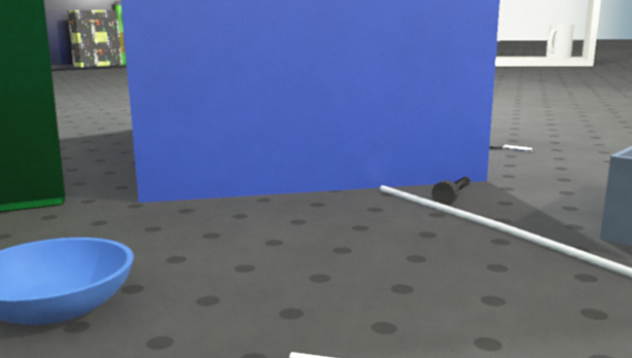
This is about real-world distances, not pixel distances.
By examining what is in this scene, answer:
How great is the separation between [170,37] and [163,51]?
12 mm

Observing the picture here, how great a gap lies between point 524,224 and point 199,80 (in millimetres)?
262

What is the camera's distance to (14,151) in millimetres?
435

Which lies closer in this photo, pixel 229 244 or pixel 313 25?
pixel 229 244

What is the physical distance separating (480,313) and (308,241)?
5.22 inches

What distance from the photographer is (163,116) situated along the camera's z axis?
474mm

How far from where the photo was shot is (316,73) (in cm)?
49.1

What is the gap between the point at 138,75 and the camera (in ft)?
1.52

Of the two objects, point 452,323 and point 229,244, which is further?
point 229,244

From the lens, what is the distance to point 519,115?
92.5 cm

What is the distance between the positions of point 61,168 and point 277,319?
256 mm

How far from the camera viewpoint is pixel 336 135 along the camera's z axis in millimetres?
507

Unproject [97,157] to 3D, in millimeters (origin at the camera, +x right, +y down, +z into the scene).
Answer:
(-240, -23, 658)

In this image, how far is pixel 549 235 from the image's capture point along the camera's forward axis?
0.41 m

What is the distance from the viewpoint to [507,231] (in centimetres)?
40.8

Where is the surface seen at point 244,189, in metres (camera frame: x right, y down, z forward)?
(-0.059, 0.009, 0.501)
